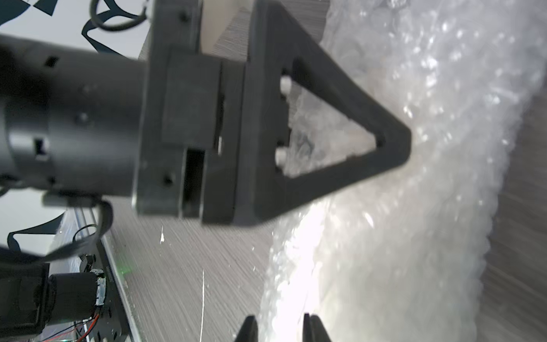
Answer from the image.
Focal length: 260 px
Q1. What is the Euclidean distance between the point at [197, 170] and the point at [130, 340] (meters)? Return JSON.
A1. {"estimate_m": 0.371}

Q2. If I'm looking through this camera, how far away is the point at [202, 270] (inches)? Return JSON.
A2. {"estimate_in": 11.1}

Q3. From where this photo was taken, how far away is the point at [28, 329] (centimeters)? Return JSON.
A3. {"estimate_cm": 33.7}

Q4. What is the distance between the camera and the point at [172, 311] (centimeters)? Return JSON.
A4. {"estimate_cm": 30.2}

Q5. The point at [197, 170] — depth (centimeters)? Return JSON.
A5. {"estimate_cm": 8.6}

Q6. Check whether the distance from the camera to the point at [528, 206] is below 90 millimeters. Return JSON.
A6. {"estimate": false}

